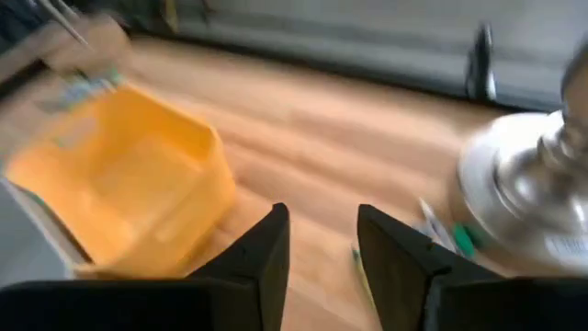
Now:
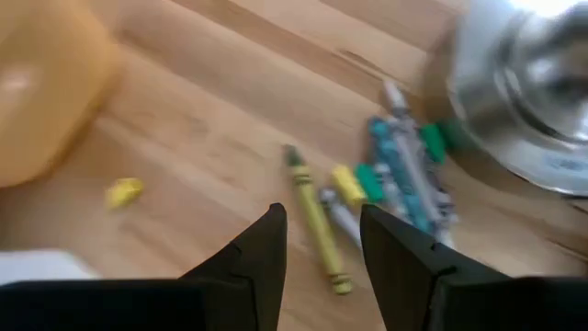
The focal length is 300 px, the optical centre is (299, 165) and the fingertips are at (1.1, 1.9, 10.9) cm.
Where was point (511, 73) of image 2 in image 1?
[504, 187]
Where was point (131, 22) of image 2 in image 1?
[245, 172]
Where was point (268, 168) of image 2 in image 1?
[337, 268]
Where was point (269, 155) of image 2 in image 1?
[339, 256]
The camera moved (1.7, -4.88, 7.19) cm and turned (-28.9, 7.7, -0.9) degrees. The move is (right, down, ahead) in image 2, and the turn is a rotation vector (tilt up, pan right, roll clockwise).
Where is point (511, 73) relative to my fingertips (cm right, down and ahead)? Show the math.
Match in image 1: (504, 187)
Lens distortion: small
Without the rotation = (504, 187) rotated by (28.9, -7.7, 0.9) degrees = (465, 35)
Shift in x = 465 - 511 = -46 px
Pixels from centre = 465 - 299 = 166 px
Depth = (focal length × move right - pixels from centre × move ahead) / shift = (300 × 1.7 - 166 × 7.19) / (-46) = (510 - 1193.54) / (-46) = -683.54 / (-46) = 14.9 cm
Right of the camera ≈ 10.7 cm
Down from the camera ≈ -4.6 cm
Offset = (right, down, depth) - fingertips = (10.7, -4.6, 14.9) - (1.1, 1.9, 10.9) = (9.6, -6.5, 4.0) cm
Would the fingertips close on that exact spot? no
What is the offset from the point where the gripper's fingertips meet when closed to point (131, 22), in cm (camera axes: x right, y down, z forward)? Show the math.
Match in image 1: (245, 172)
Lens distortion: small
Without the rotation = (245, 172) rotated by (28.9, -7.7, 0.9) degrees = (192, 4)
Shift in x = 192 - 131 = 61 px
Pixels from centre = 192 - 299 = -107 px
Depth = (focal length × move right - pixels from centre × move ahead) / shift = (300 × 1.7 - (-107) × 7.19) / 61 = (510 - (-769.33)) / 61 = 1279.33 / 61 = 21.0 cm
Right of the camera ≈ -12.0 cm
Down from the camera ≈ -10.1 cm
Offset = (right, down, depth) - fingertips = (-12.0, -10.1, 21.0) - (1.1, 1.9, 10.9) = (-13.1, -12.0, 10.1) cm
Would the fingertips close on that exact spot? no
